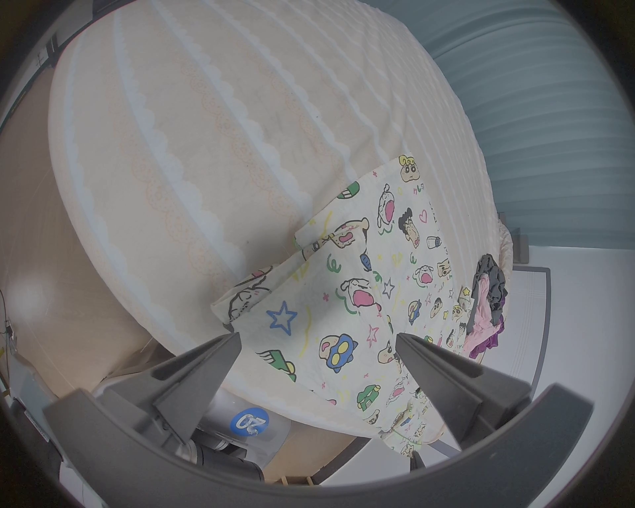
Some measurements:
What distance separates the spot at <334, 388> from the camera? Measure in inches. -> 6.6 in
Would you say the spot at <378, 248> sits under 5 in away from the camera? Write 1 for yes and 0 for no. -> 0
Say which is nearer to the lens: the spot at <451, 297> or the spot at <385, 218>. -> The spot at <385, 218>
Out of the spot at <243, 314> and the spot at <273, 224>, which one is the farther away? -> The spot at <273, 224>
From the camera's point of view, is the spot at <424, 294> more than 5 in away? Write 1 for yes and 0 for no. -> 1
